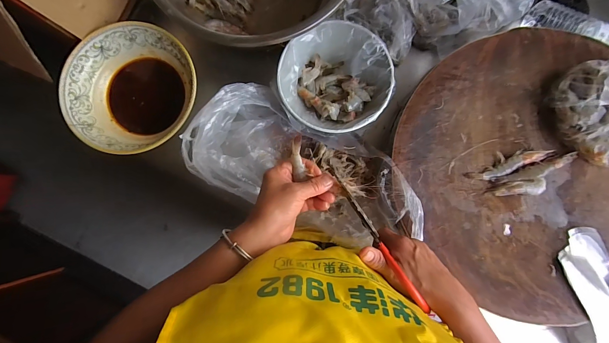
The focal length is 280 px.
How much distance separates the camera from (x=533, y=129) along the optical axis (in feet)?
1.50

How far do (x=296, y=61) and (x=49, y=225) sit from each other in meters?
1.45

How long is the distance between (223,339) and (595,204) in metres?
0.57

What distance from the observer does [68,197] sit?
1243 mm

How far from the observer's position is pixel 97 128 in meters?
0.49

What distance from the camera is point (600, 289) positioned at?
429 mm

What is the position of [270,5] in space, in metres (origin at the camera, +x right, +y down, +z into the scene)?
(-0.067, -0.326, 0.560)

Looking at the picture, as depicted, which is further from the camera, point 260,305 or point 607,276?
point 607,276

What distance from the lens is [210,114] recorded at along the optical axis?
44.5cm

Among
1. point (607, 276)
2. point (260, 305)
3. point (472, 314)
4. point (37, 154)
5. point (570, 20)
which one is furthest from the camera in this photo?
point (37, 154)

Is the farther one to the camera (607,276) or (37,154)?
(37,154)

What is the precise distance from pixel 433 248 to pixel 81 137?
1.934 feet

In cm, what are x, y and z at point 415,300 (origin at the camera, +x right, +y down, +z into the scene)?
(12.4, 14.3, 31.6)

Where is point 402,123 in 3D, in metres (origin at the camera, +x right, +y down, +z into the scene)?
(0.158, -0.078, 0.460)

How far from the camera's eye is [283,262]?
0.926 feet

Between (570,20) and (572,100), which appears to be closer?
(572,100)

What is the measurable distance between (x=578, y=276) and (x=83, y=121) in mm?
833

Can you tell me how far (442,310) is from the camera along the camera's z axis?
312mm

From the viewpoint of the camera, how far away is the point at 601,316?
43.3cm

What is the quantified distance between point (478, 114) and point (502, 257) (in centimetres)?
22.8

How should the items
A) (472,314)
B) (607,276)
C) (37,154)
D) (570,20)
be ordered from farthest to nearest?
1. (37,154)
2. (570,20)
3. (607,276)
4. (472,314)

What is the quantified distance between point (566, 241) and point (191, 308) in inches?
21.49

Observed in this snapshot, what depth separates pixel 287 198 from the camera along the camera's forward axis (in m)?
0.32
